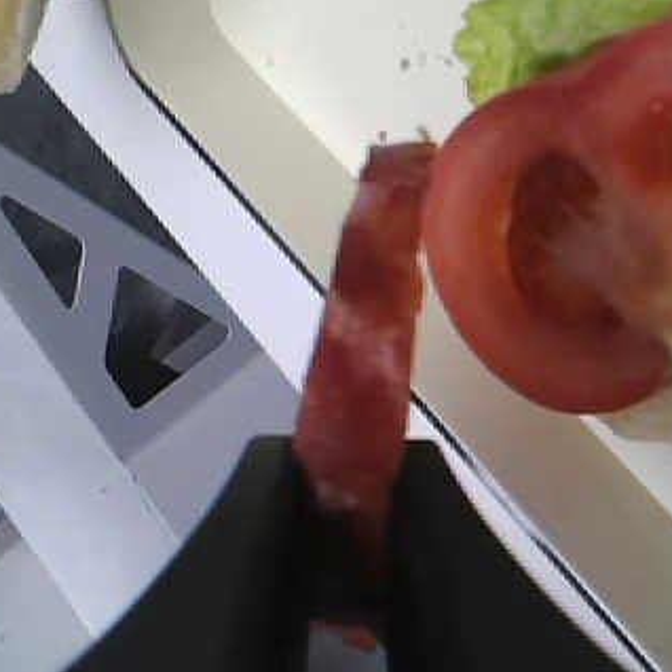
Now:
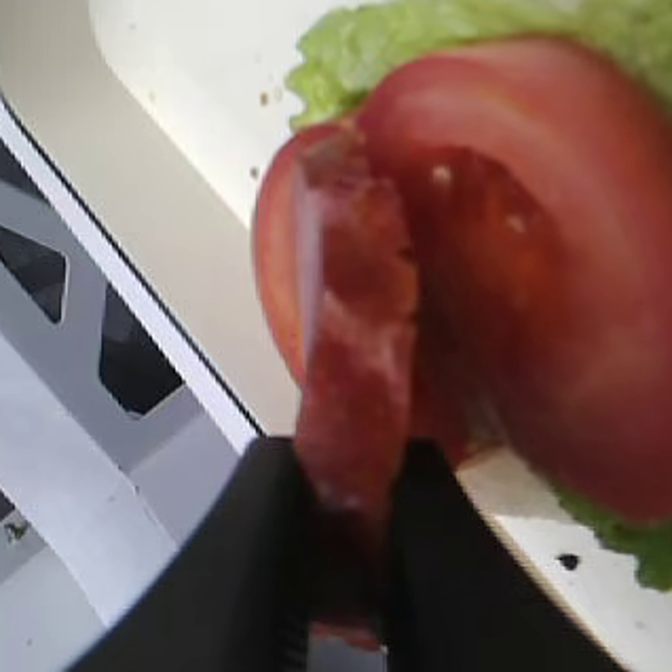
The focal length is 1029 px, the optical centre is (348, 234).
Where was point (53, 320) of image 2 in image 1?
[67, 303]
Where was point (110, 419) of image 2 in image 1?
[113, 407]
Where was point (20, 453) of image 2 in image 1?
[12, 441]
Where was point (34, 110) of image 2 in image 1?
[155, 72]
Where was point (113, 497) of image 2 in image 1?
[106, 487]
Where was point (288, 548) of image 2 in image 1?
on the gripper
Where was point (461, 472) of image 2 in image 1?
[631, 399]
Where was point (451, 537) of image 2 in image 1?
on the gripper
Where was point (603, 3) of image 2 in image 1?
out of view
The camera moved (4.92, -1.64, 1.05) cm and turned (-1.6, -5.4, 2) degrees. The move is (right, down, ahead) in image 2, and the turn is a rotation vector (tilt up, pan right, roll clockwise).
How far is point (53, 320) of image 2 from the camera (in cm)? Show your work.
Same point in image 1: (67, 303)
Lens distortion: small
Without the rotation = (67, 303) rotated by (1.6, 5.4, -2) degrees = (171, 281)
Shift in x = 171 - 53 = 118 px
Pixels from centre = 171 - 348 = -177 px
Depth = (focal length * move right - pixels from centre * move ahead) / shift = (1029 * 4.92 - (-177) * 1.05) / 118 = (5062.68 - (-185.85)) / 118 = 5248.53 / 118 = 44.5 cm
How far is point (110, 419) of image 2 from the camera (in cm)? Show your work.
Same point in image 1: (113, 407)
Lens distortion: small
Without the rotation = (113, 407) rotated by (1.6, 5.4, -2) degrees = (219, 381)
Shift in x = 219 - 110 = 109 px
Pixels from centre = 219 - 348 = -129 px
Depth = (focal length * move right - pixels from centre * move ahead) / shift = (1029 * 4.92 - (-129) * 1.05) / 109 = (5062.68 - (-135.45)) / 109 = 5198.13 / 109 = 47.7 cm
